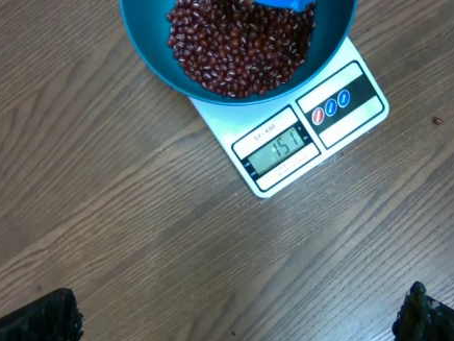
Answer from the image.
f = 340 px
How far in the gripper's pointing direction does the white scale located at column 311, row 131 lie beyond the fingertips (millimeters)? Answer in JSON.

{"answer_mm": 241}

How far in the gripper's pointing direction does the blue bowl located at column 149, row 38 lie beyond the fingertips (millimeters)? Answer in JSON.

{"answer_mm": 221}

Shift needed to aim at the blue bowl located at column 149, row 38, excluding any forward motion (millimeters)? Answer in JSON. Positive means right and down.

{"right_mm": -76, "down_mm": -62}

